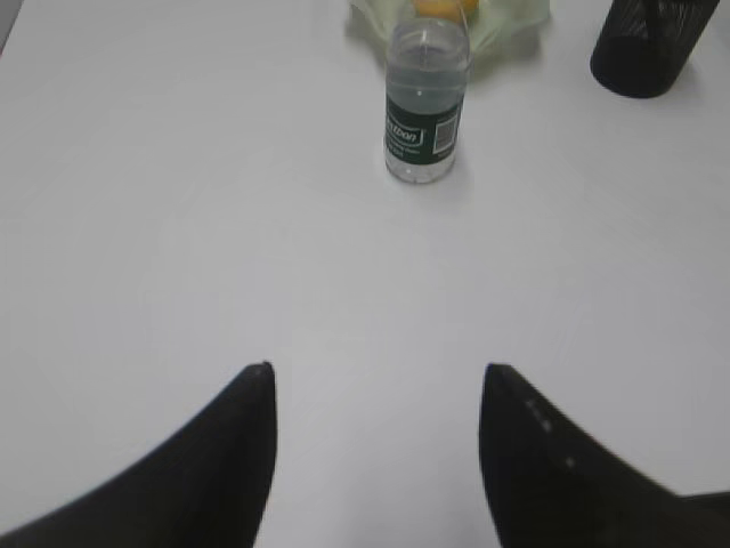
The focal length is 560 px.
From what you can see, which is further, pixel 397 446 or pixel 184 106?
pixel 184 106

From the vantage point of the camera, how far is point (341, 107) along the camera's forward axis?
0.509 meters

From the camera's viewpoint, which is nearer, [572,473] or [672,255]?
[572,473]

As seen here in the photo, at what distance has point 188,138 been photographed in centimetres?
48.8

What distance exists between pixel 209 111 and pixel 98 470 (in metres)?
0.309

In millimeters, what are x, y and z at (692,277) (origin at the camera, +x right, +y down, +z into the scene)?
(237, 17, 410)

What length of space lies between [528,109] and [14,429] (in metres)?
0.463

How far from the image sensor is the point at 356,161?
47.3cm

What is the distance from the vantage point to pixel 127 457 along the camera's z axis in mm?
340

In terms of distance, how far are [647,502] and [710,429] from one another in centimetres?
34.0

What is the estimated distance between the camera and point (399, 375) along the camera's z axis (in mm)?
368

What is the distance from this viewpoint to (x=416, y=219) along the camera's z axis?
1.442ft

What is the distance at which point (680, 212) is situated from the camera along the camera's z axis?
443 mm

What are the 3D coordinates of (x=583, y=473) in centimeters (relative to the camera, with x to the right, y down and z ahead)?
(3.0, 3.0, 7.7)

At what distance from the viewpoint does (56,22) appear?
0.579 m

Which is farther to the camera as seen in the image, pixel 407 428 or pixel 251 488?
pixel 407 428

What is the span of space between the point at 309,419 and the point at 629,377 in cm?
20.8

